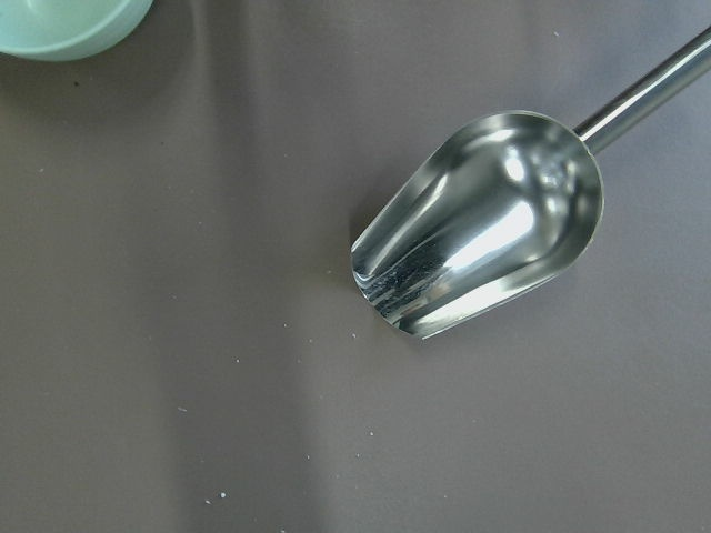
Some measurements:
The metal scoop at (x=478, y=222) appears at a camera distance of 300 mm.
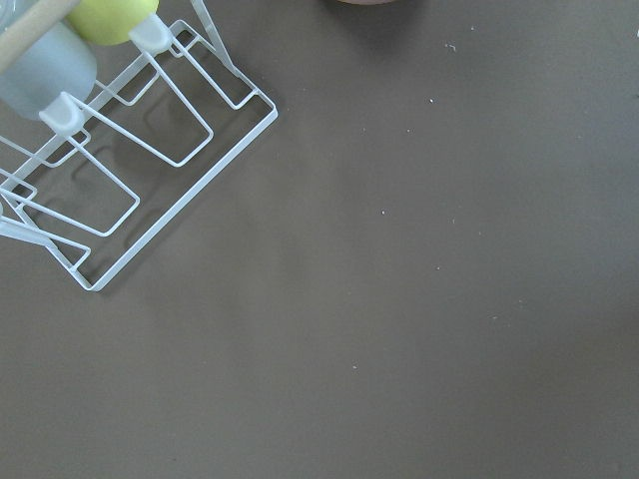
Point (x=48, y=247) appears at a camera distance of 407 mm.
